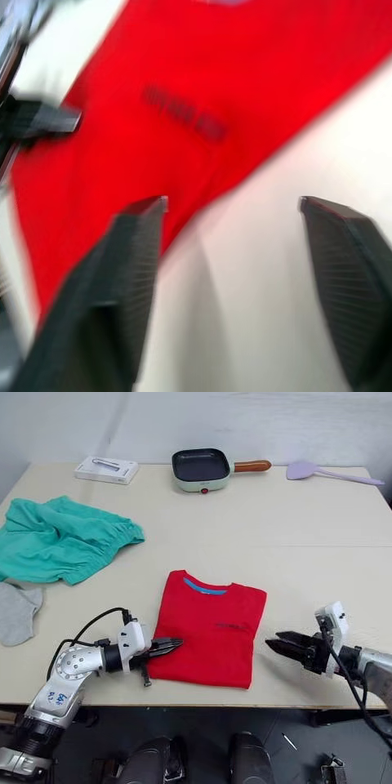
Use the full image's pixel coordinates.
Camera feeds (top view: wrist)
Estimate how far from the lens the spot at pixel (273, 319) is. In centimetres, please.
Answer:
Estimated at 10.0 centimetres.
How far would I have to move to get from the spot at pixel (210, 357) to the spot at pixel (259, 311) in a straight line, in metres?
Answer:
It's about 0.024 metres.
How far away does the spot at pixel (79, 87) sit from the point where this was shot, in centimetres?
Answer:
26.2 centimetres from the camera.
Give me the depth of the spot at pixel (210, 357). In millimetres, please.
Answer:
Looks like 110 millimetres.
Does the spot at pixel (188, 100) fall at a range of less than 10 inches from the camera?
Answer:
Yes.
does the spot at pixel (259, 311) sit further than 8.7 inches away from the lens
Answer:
No.
